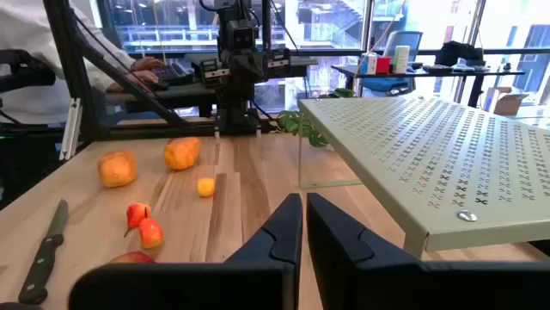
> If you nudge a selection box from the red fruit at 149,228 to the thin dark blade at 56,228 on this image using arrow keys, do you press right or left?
left
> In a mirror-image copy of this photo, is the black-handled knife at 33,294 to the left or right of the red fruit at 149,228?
right
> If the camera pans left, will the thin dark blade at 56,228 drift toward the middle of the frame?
yes
